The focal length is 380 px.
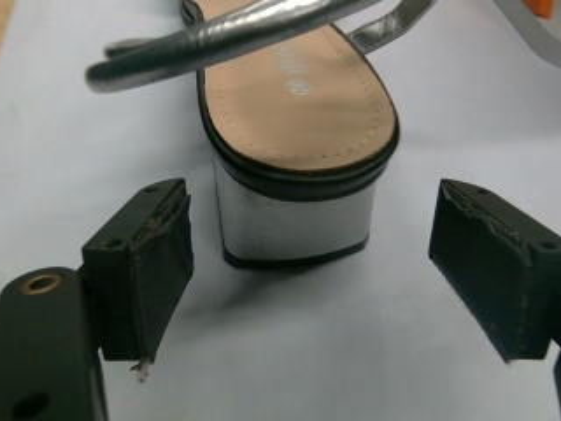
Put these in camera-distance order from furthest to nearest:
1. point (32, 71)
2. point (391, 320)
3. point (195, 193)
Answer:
point (32, 71), point (195, 193), point (391, 320)

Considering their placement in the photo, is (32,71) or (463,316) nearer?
(463,316)

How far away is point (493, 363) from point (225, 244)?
0.092m

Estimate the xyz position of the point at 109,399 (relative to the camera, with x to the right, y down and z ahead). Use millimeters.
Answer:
(-46, 51, 103)

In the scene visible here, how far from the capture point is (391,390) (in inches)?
4.32

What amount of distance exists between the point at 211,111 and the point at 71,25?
0.140 metres

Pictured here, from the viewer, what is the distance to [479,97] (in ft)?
0.587

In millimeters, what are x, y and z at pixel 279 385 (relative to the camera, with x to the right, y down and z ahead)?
(0, 50, 109)

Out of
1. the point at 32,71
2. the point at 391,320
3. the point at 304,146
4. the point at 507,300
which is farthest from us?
the point at 32,71

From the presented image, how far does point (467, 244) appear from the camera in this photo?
0.284 feet

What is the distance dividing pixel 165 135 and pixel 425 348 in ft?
0.405

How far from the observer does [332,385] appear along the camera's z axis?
0.359 ft

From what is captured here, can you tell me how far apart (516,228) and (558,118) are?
0.452ft

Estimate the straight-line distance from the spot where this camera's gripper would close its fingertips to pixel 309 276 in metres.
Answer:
0.022

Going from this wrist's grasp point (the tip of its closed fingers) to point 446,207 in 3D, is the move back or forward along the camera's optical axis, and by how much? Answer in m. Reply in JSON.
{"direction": "back", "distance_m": 0.019}

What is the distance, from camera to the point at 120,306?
0.070m

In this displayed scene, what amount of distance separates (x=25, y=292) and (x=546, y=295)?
0.094 meters

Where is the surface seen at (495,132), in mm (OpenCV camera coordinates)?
(96, -35, 167)

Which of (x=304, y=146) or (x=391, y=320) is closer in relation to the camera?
(x=304, y=146)

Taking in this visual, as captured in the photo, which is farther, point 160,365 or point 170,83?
point 170,83

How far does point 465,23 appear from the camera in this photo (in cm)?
21.2

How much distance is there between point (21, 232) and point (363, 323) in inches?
4.63

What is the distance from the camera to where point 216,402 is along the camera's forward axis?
10.5 cm

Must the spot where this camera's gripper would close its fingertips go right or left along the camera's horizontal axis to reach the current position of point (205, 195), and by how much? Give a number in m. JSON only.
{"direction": "left", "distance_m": 0.040}

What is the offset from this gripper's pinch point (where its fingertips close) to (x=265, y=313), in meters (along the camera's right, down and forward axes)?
(-0.017, 0.026, 0.007)

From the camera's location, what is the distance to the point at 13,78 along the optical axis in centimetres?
16.8

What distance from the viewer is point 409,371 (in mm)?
113
